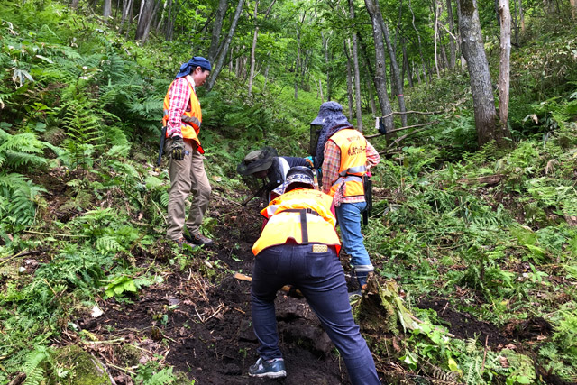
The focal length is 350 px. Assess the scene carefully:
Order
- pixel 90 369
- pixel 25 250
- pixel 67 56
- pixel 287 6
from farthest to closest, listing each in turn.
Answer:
pixel 287 6, pixel 67 56, pixel 25 250, pixel 90 369

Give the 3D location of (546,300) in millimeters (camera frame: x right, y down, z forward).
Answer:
(2960, 1240, 4016)

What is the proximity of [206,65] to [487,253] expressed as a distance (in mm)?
4830

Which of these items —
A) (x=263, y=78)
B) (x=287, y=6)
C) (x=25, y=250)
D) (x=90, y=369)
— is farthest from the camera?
(x=263, y=78)

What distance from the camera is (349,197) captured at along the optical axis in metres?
4.38

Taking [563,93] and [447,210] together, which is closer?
[447,210]

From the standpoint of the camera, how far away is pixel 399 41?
84.5 feet

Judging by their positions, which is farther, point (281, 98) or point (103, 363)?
point (281, 98)

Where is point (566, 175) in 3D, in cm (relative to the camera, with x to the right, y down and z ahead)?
(490, -30, 618)

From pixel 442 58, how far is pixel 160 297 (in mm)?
33579

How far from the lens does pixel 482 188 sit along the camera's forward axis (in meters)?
6.84

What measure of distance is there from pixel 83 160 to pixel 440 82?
1887 cm

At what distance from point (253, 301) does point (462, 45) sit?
8283 millimetres

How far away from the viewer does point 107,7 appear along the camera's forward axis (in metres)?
15.7

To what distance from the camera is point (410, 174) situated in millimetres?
8266

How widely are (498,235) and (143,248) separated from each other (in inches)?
205

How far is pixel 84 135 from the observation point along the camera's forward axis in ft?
17.4

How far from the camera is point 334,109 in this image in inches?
183

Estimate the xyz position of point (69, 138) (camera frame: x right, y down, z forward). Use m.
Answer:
(-3.53, -0.87, 5.66)

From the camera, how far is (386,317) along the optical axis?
11.5 feet

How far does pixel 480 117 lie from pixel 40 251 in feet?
28.5

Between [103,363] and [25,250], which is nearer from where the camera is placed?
[103,363]

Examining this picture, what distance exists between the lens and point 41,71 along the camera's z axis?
18.9 ft
